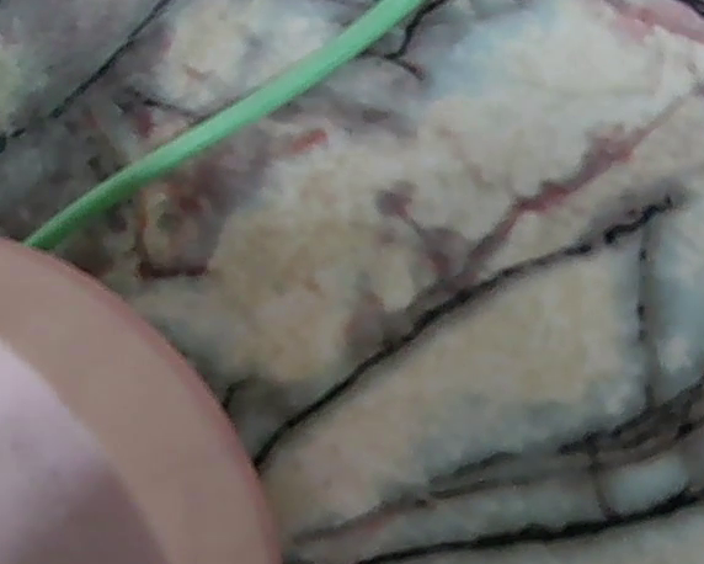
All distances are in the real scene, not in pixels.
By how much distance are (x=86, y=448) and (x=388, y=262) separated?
46 millimetres

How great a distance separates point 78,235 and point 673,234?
0.088 m

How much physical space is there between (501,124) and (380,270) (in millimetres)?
24

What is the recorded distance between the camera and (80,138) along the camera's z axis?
0.127 m

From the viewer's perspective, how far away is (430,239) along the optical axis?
0.103 meters

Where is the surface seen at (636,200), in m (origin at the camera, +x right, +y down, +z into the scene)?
(0.034, -0.010, 0.093)

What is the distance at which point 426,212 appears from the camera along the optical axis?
0.339 feet

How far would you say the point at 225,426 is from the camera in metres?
0.099

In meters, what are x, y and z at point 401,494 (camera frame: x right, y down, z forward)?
(0.007, 0.026, 0.101)

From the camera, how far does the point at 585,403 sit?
0.093m

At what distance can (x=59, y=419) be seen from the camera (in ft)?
0.248

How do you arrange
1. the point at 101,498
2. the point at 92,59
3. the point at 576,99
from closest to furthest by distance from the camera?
the point at 101,498 < the point at 576,99 < the point at 92,59

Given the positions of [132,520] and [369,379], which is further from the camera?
[369,379]

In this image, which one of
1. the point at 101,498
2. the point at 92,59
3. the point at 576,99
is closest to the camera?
the point at 101,498

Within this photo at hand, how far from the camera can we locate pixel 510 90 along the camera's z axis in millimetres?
100

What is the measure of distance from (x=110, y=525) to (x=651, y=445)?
6.1cm

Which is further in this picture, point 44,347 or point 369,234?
point 369,234

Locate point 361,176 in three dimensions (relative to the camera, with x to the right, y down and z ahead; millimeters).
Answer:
(1, -14, 107)

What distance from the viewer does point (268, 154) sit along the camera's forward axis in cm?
11.3

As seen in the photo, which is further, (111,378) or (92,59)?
(92,59)

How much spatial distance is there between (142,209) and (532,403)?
63 mm

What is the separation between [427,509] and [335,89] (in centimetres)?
5.6

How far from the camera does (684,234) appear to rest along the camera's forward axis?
9.0cm
